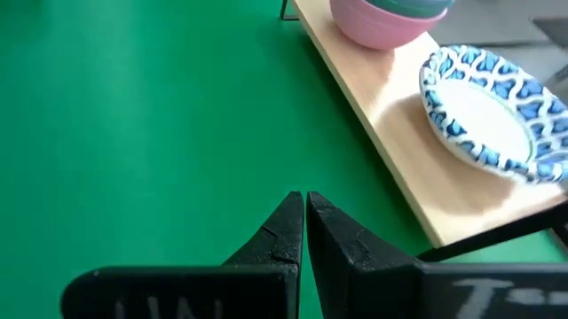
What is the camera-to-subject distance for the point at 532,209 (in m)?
0.29

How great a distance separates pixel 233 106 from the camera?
34.2cm

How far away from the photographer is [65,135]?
281mm

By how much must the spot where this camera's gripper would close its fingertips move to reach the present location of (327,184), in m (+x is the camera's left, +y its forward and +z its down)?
(-0.037, 0.203, 0.010)

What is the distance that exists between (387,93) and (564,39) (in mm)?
3340

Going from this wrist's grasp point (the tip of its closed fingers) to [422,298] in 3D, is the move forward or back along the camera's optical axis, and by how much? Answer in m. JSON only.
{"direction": "back", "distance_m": 0.074}

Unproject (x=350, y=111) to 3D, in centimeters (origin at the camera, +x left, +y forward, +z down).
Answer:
(-8.8, 37.8, -6.3)

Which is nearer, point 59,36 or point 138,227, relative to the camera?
point 138,227

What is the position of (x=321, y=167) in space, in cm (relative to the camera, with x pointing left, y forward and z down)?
(-4.4, 32.3, 1.0)

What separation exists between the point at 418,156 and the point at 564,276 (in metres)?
0.29

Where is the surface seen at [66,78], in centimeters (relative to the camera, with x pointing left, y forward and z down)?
(24.0, 31.5, -8.9)

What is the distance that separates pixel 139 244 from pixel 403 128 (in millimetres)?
289

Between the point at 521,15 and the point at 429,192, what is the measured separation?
338.4cm

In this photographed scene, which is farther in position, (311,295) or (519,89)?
(519,89)

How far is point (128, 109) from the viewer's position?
0.31 metres

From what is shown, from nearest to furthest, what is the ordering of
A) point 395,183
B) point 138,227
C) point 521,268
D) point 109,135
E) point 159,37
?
point 521,268 → point 138,227 → point 109,135 → point 395,183 → point 159,37

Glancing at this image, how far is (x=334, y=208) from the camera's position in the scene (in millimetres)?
89

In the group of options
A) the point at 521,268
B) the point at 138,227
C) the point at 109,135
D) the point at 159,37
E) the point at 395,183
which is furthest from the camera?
the point at 159,37

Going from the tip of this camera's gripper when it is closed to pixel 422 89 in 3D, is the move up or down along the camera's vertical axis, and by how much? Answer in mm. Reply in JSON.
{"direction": "up", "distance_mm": 91}

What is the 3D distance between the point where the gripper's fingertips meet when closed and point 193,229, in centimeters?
18.2

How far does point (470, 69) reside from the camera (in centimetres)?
35.3

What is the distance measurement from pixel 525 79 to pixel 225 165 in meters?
0.37

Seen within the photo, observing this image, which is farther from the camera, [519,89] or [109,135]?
[519,89]

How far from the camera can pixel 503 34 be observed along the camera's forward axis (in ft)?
7.74

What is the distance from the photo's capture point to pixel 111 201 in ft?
0.84

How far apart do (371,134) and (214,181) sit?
0.18 m

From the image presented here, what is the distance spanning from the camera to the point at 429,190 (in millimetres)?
283
